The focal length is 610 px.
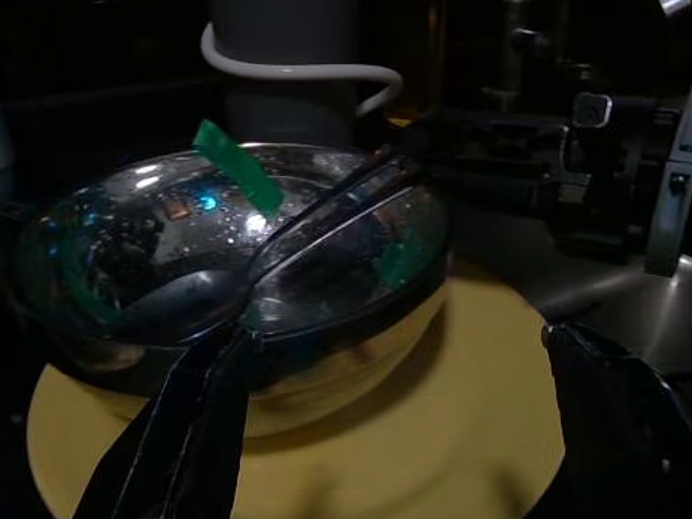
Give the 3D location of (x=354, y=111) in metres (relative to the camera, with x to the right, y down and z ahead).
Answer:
(0.006, -0.122, 0.503)

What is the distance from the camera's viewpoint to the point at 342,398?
0.715ft

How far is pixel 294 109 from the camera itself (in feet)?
1.539

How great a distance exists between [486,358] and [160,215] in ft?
0.517

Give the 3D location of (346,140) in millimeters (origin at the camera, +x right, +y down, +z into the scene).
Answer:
(0, -99, 510)

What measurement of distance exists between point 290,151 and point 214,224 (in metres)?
0.052

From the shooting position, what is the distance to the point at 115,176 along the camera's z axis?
0.274 m

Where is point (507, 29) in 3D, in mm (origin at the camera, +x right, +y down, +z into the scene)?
(154, -220, 583)

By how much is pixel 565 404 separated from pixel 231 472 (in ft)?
0.179

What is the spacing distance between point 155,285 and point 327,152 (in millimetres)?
101

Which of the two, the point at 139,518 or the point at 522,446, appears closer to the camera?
the point at 139,518

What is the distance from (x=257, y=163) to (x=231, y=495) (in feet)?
0.728

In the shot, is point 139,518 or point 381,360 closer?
point 139,518

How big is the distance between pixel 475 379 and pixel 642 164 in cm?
11.0

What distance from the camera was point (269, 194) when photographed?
29.5cm

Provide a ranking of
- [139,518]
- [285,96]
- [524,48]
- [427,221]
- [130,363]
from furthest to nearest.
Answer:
[524,48] > [285,96] > [427,221] > [130,363] > [139,518]

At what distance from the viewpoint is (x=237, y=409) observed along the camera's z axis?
0.316ft

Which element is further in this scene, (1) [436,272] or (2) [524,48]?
(2) [524,48]

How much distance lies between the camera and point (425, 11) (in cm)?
51.5

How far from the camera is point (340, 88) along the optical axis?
473 millimetres

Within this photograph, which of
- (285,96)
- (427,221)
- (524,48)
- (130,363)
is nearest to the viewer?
(130,363)

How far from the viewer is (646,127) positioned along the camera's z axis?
0.197 meters

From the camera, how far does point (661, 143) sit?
19.5 cm
